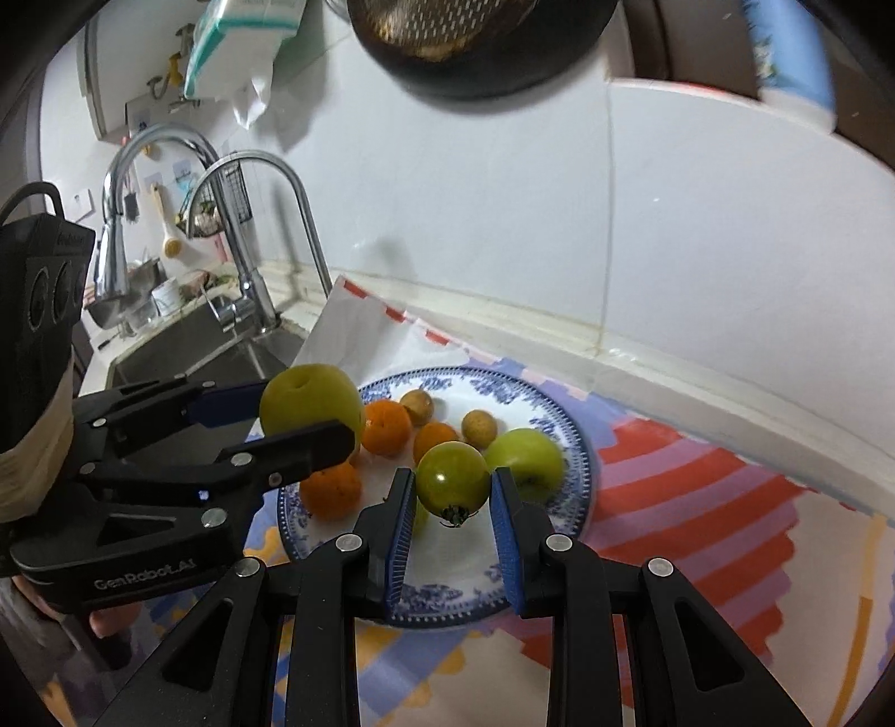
> Give me the depth of the plate. Tell me briefly.
Depth: 25.2 centimetres.
> What gripper opening do I need for the small green tomato? Tell me briefly.
Around 2.7 centimetres, I'd say.
> For this photo, is the green apple or the steel sink closer to the camera? Answer in a sentence.
The green apple is nearer the lens.
> Do you think the striped mat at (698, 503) or the small green tomato is closer to the camera? Tell me briefly.
Going with the small green tomato.
> How far does the green apple at (526, 464) sit from the small green tomato at (453, 477)? Tell me briefly.
Approximately 8.3 centimetres.
